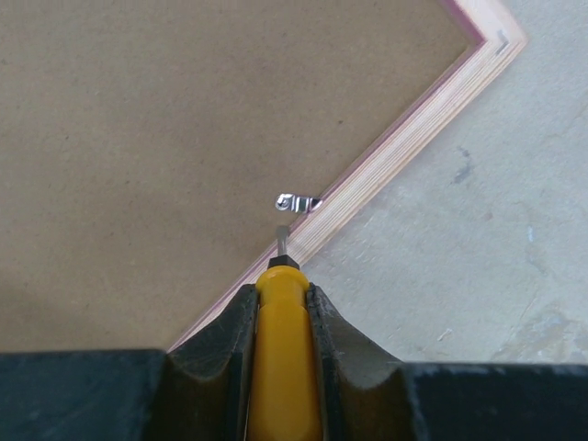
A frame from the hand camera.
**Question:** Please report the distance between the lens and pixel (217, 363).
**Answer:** 7.5 centimetres or so.

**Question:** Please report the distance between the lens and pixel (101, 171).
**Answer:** 18.5 centimetres or so.

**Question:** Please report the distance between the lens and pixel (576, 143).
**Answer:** 20.8 centimetres or so.

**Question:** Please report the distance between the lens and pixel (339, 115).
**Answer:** 19.4 centimetres or so.

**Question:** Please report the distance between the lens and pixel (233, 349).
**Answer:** 8.3 centimetres or so.

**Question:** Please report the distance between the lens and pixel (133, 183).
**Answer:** 18.8 centimetres or so.

